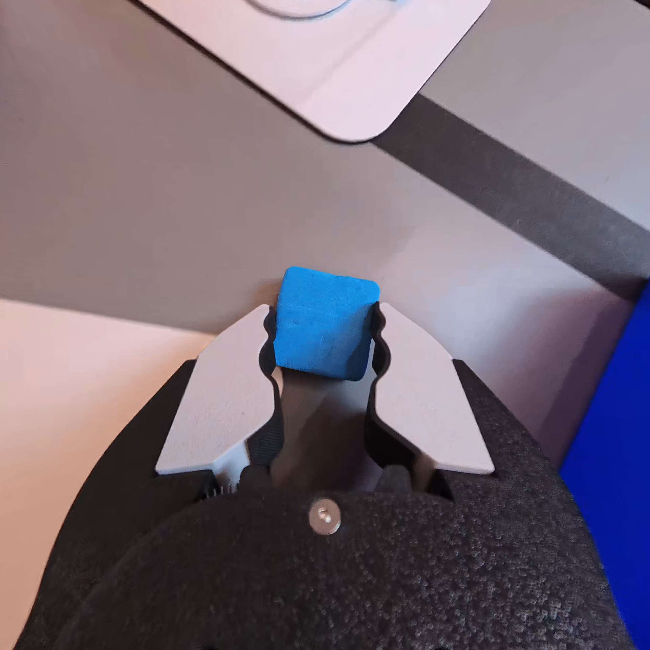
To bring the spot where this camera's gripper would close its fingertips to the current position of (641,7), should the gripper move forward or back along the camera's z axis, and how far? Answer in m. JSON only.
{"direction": "forward", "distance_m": 0.042}

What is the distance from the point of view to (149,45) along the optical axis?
17.3 cm

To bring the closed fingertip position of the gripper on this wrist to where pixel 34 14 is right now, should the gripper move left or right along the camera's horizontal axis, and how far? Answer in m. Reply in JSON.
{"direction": "left", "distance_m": 0.184}

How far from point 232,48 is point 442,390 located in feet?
0.76

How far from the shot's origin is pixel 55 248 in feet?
0.51

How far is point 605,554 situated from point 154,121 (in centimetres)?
30.9

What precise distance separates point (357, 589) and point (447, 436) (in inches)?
1.51

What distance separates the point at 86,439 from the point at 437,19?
326 mm

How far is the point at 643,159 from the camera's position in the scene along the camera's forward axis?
17.2 cm

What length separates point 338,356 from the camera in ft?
0.42

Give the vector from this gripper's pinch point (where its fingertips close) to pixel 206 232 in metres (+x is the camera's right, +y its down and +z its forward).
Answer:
(-0.069, -0.046, 0.015)

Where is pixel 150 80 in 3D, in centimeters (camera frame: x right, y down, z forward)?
(-10.9, -15.2, 17.0)

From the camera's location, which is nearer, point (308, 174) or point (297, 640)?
point (297, 640)

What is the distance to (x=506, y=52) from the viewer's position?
0.589ft

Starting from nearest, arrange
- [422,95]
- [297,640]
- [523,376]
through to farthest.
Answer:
1. [297,640]
2. [523,376]
3. [422,95]

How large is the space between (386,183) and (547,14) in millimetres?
168

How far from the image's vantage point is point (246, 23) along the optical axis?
0.566 ft

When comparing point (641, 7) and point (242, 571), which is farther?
point (641, 7)

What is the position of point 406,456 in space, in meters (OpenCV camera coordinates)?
(0.020, 0.032, 0.066)

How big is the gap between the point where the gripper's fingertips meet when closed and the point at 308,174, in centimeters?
8.6

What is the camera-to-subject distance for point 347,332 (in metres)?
0.13

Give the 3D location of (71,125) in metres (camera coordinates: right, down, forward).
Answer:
(-0.153, -0.121, 0.165)

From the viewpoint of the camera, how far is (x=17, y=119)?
0.16 meters

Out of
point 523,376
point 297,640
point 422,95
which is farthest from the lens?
point 422,95

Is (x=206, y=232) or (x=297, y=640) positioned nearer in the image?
(x=297, y=640)

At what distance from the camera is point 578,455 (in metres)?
0.14

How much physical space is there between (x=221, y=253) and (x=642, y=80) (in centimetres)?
29.5
